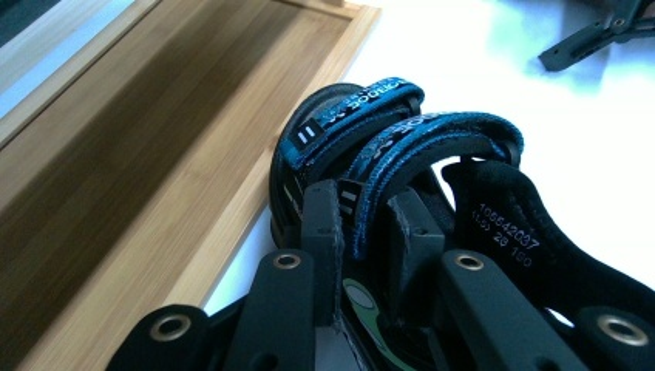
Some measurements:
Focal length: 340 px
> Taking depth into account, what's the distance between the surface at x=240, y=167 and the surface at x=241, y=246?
~5.6 cm
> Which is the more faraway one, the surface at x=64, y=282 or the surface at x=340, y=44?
the surface at x=340, y=44
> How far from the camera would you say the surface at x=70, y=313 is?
~19.8 cm
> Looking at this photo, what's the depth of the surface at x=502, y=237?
~9.4 cm
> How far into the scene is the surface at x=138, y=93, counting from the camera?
~27.4 cm
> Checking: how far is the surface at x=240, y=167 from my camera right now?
~23.6 cm
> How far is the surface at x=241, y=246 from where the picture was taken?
~21.4 cm
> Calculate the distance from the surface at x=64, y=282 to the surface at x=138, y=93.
~15.2 cm
